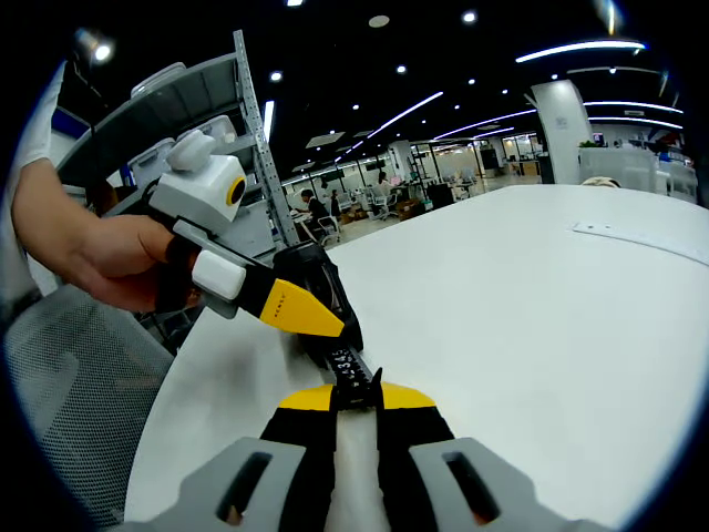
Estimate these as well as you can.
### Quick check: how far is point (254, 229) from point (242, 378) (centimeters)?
Approximately 104.9 cm.

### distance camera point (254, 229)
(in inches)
Approximately 42.7 in.

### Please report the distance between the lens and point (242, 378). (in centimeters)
Approximately 17.6 cm.

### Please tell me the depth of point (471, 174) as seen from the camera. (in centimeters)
Approximately 469.4 cm.

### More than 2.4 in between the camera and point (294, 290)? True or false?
True.

